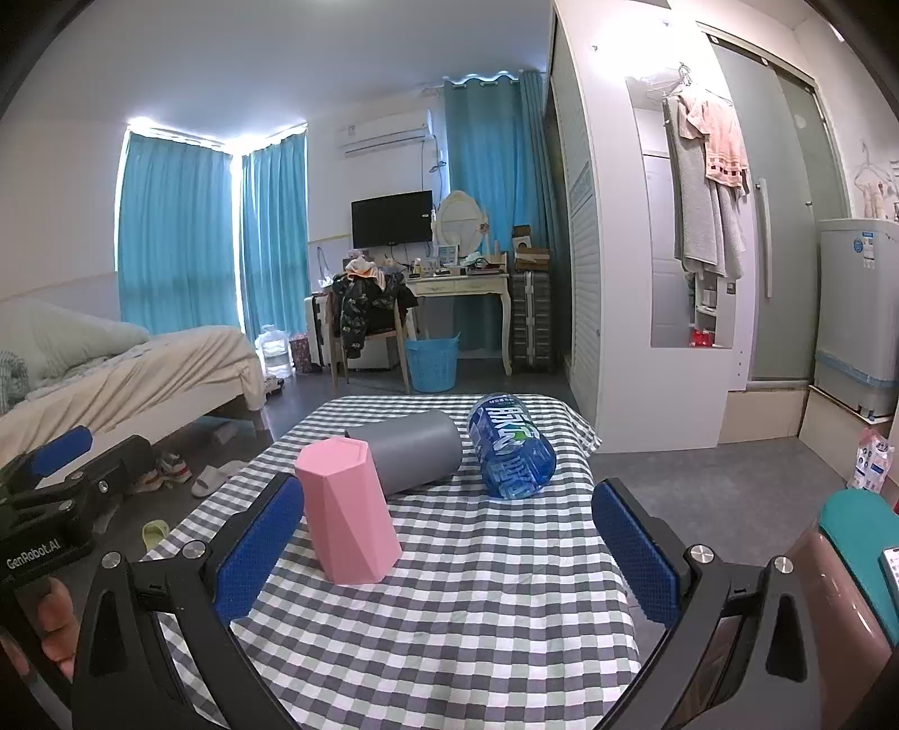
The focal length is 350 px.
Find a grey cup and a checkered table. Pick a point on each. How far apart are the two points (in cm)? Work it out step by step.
Grey cup: at (413, 457), depth ≈ 30.6 cm
Checkered table: at (484, 589), depth ≈ 20.0 cm
Offset across the image ≈ 8.9 cm
Depth offset = 30.6 − 20.0 = 10.6 cm
Total distance = √(offset across the image² + depth offset²) = √(8.9² + 10.6²) = 13.8 cm
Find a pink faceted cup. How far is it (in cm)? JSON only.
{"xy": [348, 509], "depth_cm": 19.7}
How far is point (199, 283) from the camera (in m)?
2.73
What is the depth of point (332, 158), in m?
2.70
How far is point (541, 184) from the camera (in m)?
2.38
